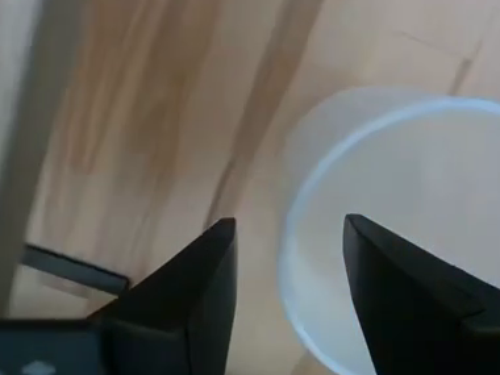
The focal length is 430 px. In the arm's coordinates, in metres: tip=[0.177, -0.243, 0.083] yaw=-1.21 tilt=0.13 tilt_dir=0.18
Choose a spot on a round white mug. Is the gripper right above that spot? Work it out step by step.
Round white mug: pixel (444, 236)
Where the gripper would land: (266, 156)
Gap right in the image ≈ 0.081 m
Gap up in the image ≈ -0.035 m
Image right, in the arm's axes = (cos(yaw), sin(yaw)) = (cos(-1.21), sin(-1.21)) = (0.353, -0.936)
Image up, in the arm's axes = (-sin(yaw), cos(yaw)) = (0.936, 0.353)
Move = gap right × image right + gap up × image up = 0.081 × (0.353, -0.936) + (-0.035) × (0.936, 0.353) = (-0.004, -0.088) m
Goal = tip + move = (0.177, -0.243) + (-0.004, -0.088) = (0.173, -0.331) m
Length of the move = √((-0.004)² + (-0.088)²) = 0.088 m
Lined up (within 0.02 m)? 0.088 ≥ 0.02, so no
